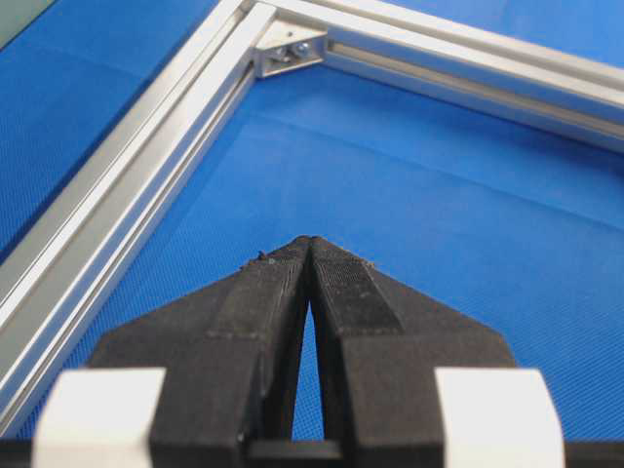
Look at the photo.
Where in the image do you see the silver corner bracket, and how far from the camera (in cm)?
column 290, row 51, 31.7 centimetres
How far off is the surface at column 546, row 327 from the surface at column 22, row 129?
approx 25.0 centimetres
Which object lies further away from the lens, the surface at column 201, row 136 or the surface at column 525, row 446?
The surface at column 201, row 136, I'd say.
